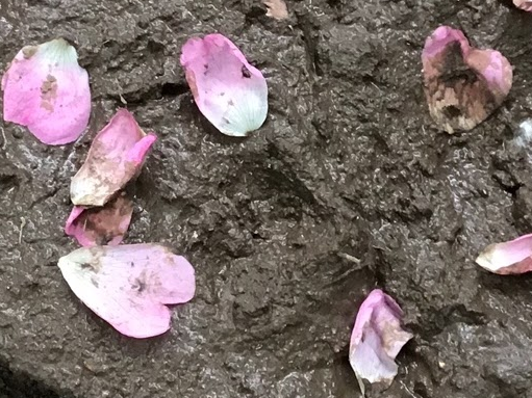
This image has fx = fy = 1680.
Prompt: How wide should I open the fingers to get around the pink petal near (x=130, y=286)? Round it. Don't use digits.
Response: two centimetres

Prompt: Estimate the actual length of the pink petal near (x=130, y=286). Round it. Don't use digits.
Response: three centimetres

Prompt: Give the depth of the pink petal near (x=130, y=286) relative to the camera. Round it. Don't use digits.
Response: forty-one centimetres

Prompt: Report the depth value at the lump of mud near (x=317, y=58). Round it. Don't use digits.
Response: forty-three centimetres

